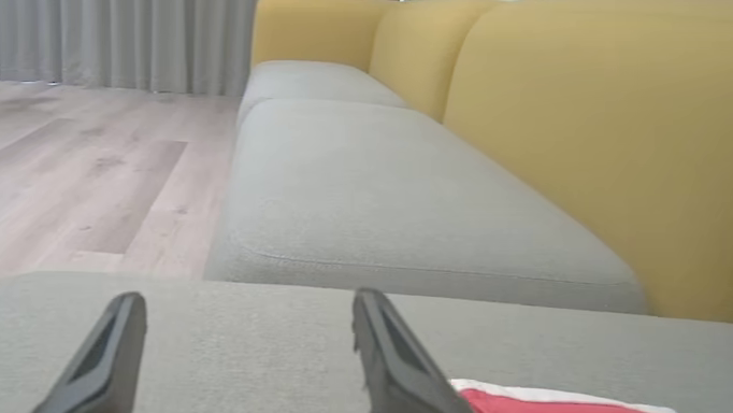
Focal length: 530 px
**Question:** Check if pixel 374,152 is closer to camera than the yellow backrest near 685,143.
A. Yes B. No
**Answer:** B. No

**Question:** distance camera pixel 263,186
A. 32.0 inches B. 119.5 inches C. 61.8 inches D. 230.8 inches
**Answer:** A. 32.0 inches

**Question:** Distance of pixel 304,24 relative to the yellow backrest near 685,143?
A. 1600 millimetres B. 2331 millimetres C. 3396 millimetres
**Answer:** B. 2331 millimetres

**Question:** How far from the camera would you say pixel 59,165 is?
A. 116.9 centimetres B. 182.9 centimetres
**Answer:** B. 182.9 centimetres

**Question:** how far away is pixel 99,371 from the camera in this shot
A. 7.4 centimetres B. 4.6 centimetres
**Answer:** A. 7.4 centimetres

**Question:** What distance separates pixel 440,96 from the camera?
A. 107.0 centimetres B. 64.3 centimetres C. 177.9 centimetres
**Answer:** C. 177.9 centimetres

